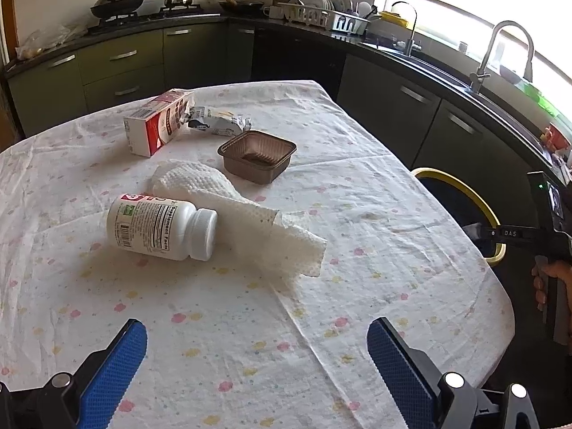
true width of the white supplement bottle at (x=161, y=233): 4.5 cm
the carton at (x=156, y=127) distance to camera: 29.1 cm
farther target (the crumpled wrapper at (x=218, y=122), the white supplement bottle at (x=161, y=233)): the crumpled wrapper
